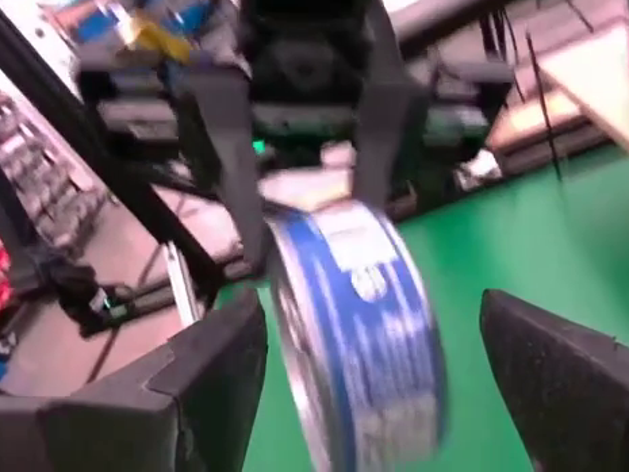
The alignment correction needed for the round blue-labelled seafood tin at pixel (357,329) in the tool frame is 0.5cm left and 0.7cm down.
